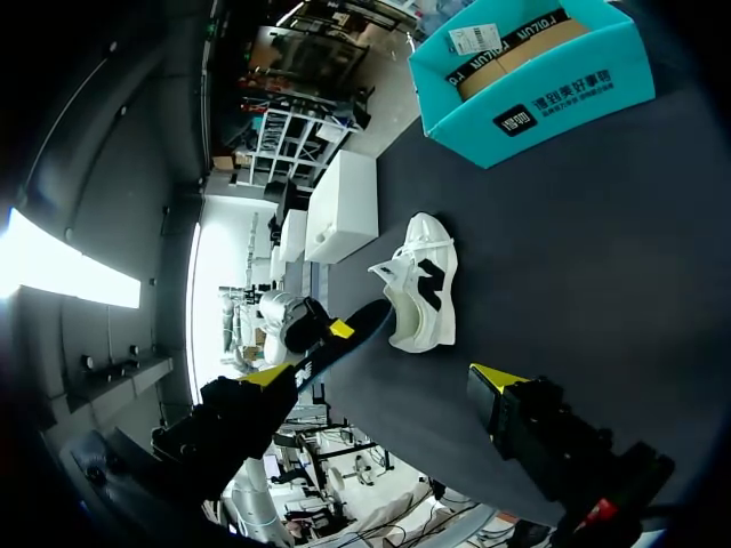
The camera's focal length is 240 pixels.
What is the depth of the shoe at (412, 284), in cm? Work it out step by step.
Physical size: about 14.1 cm
Opposite edges: (384, 292), (454, 274)
Size in the image = sqrt((454 - 384)^2 + (292 - 274)^2) = 72 px
Depth = focal length * physical size / size in the image = 240 * 14.1 / 72 = 47.0 cm
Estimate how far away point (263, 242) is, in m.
4.373
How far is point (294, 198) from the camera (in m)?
3.477
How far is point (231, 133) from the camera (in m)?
2.496
